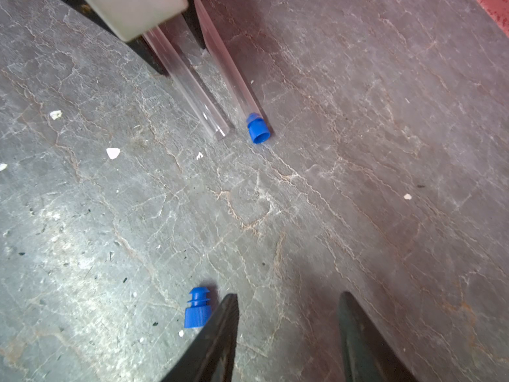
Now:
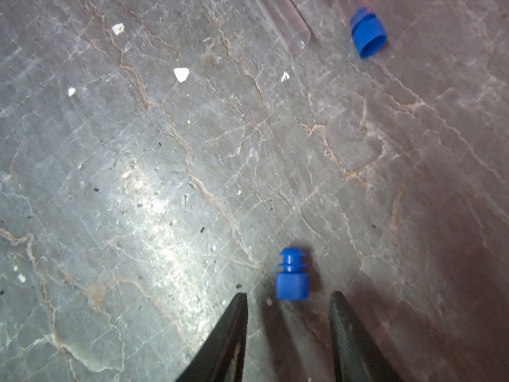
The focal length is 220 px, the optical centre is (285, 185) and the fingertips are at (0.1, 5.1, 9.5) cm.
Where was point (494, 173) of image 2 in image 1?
[342, 220]
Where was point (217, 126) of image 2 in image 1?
[143, 194]
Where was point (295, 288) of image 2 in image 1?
[199, 319]
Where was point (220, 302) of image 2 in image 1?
[138, 340]
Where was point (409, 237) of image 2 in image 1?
[288, 269]
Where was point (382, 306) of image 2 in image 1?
[269, 323]
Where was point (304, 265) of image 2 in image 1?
[208, 299]
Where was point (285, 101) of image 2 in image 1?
[199, 174]
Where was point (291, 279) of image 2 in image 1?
[196, 311]
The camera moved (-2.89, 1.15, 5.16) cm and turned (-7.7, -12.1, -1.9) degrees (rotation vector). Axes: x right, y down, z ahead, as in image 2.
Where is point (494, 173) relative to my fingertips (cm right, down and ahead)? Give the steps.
In image 1: (342, 220)
Lens distortion: small
Corrected for the turn = (342, 220) rotated by (7.7, 12.1, 1.9) degrees = (393, 194)
Shift in x = 393 - 494 = -101 px
Pixels from centre = 393 - 285 = 108 px
Depth = (focal length * move right - pixels from centre * move ahead) / shift = (220 * (-2.89) - 108 * 5.16) / (-101) = (-635.8 - 557.28) / (-101) = -1193.08 / (-101) = 11.8 cm
Right of the camera = (x - centre x) * depth / focal length = (494 - 285) * 11.8 / 220 = 11.2 cm
Down from the camera = (y - centre y) * depth / focal length = (173 - 185) * 11.8 / 220 = -0.6 cm
Offset = (right, down, depth) - fingertips = (11.2, -0.6, 11.8) - (0.1, 5.1, 9.5) = (11.1, -5.7, 2.3) cm
Would closing now pinch that exact spot? no
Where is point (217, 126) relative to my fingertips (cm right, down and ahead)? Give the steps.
In image 1: (143, 194)
Lens distortion: small, but non-square pixels can throw off triangulation
Estimated depth ~ 12.2 cm
Right of the camera ~ -3.8 cm
Down from the camera ~ -3.0 cm
Offset = (right, down, depth) - fingertips = (-3.8, -3.0, 12.2) - (0.1, 5.1, 9.5) = (-3.9, -8.1, 2.7) cm
Would closing now pinch that exact spot? no
